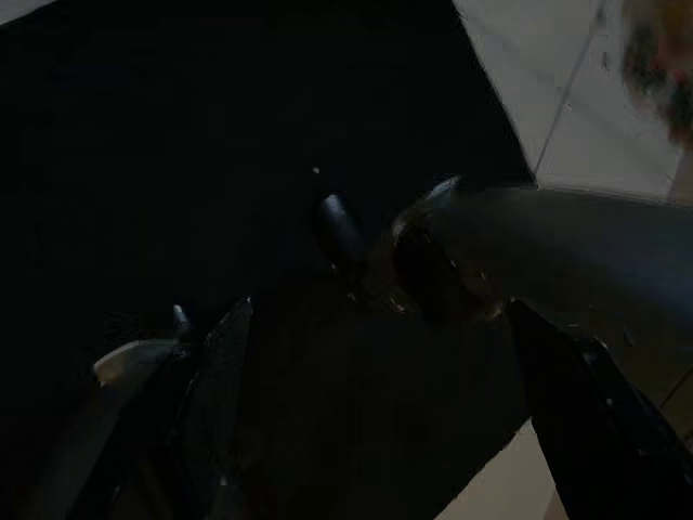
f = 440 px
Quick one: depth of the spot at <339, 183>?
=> ~655 millimetres
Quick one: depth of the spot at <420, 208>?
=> ~321 millimetres
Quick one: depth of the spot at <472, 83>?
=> ~746 millimetres
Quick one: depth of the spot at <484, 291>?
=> ~236 millimetres
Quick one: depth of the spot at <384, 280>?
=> ~406 millimetres
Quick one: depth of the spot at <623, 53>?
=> ~865 millimetres
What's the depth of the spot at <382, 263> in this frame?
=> ~392 millimetres
